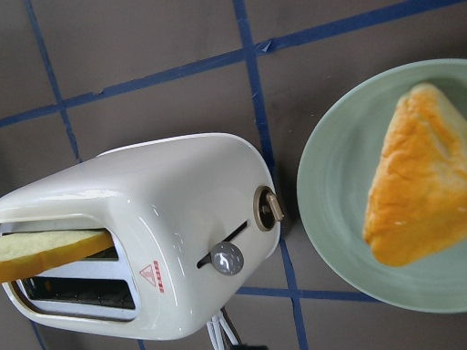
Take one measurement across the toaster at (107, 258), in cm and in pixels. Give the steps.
Real span: about 26.4 cm
Edge pixels: (9, 297), (273, 193)
Apparent span = sqrt((273 - 9)^2 + (297 - 193)^2) = 284 px
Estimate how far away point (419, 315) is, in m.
0.427
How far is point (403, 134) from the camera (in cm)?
32.0
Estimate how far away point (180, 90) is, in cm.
42.3
